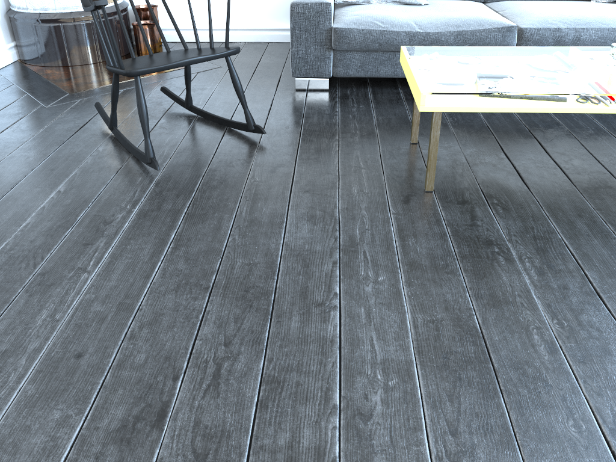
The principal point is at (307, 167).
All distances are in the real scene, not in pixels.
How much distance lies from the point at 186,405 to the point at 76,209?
966 mm

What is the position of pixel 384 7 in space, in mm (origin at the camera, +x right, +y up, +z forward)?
(442, 924, 3054)

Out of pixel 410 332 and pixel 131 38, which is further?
pixel 131 38

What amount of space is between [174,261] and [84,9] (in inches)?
45.8

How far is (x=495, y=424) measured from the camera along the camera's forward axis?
107cm

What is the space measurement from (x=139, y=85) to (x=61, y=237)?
0.64 m

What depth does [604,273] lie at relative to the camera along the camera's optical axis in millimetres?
1493

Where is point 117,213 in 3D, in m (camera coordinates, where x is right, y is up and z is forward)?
(-0.65, -0.16, 1.80)

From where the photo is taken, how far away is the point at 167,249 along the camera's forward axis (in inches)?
63.8

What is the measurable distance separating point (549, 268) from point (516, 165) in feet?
2.21

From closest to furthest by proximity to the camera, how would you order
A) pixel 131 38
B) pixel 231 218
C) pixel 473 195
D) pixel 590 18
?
pixel 231 218 < pixel 473 195 < pixel 590 18 < pixel 131 38

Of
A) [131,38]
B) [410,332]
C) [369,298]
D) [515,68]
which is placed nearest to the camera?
[410,332]

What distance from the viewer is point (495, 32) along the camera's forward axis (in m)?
2.72

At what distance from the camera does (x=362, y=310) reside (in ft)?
4.48

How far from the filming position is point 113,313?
1.37 meters

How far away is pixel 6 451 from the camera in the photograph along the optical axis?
102 centimetres

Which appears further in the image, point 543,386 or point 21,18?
point 21,18

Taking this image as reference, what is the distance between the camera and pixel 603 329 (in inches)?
51.1

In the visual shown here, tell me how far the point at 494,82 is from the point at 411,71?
8634 mm

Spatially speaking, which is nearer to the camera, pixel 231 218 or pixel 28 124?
pixel 231 218

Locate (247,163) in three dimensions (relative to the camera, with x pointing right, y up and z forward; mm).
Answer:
(-244, 16, 2136)

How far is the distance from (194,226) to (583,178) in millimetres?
1444

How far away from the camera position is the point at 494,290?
1424 millimetres
